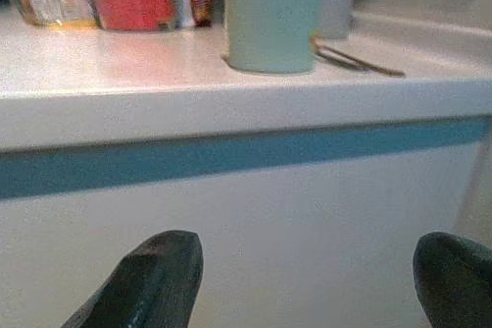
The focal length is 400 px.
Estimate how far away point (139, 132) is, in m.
0.278
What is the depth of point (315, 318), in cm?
49.5
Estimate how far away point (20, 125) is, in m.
0.249
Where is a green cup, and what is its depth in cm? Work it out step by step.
Pixel: (271, 24)
Edges: (226, 24), (317, 24)
Size in the image = 317 − 226 = 91 px
True size ≈ 7.9 cm
Depth = focal length × true size / size in the image = 400 × 7.9 / 91 = 34.7 cm
